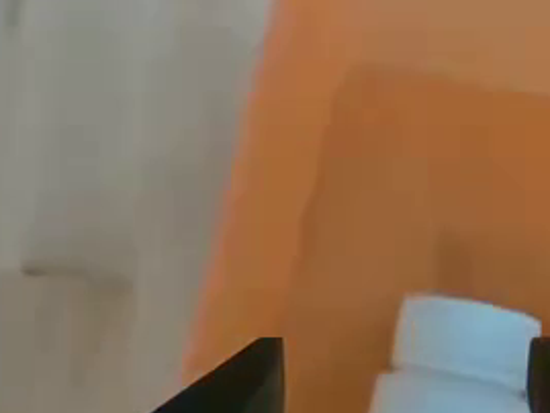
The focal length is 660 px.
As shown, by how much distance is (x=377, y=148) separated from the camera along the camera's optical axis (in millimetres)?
206

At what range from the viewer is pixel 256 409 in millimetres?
84

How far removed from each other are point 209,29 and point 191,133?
3.6 centimetres

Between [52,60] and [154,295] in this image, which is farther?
[52,60]

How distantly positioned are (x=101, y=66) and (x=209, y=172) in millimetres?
50

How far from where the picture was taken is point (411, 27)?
8.49 inches

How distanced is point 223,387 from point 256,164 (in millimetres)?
127

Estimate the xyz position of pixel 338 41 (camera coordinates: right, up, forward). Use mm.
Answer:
(21, 52, 217)

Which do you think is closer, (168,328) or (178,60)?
(168,328)

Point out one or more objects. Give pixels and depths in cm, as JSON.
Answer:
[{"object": "basket", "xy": [383, 162], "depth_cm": 20.4}]

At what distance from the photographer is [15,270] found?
0.205 meters

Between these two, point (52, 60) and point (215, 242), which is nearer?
point (215, 242)

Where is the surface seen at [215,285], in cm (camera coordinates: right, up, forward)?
(-1.7, -2.3, 19.9)

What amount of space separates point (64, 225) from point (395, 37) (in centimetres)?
11.8

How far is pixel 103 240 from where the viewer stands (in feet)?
0.674

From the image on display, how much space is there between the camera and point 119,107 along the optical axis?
0.712 feet

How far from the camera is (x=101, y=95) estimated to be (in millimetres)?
219

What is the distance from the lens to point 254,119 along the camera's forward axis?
0.212 metres
